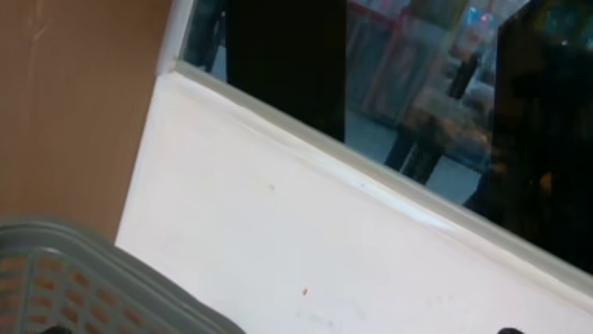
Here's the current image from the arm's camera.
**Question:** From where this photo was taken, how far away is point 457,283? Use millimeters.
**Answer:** 633 millimeters

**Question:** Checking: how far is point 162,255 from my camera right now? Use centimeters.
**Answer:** 83.6 centimeters

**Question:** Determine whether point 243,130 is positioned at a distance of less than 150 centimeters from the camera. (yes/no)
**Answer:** yes

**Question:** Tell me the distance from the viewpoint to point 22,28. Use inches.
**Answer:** 20.5 inches

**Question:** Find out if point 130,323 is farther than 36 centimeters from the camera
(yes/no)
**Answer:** yes

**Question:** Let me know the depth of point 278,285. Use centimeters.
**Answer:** 74.7 centimeters

